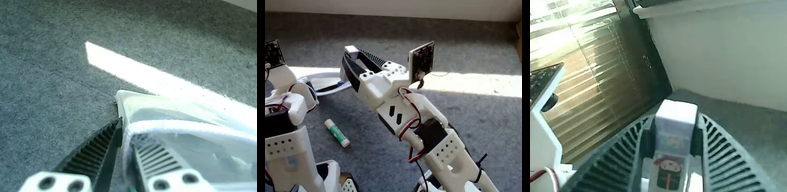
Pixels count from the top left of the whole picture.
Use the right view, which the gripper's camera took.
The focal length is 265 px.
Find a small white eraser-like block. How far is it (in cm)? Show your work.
Location: (670, 150)
Endpoints: (653, 155), (689, 160)
Apparent size = sqrt((689 - 653)^2 + (160 - 155)^2) = 36 px
Physical size: about 1.6 cm
Distance = focal length * physical size / apparent size = 265 * 1.6 / 36 = 11.8 cm
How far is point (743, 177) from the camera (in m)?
0.086
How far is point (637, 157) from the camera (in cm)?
9.6
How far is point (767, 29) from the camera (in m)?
0.501
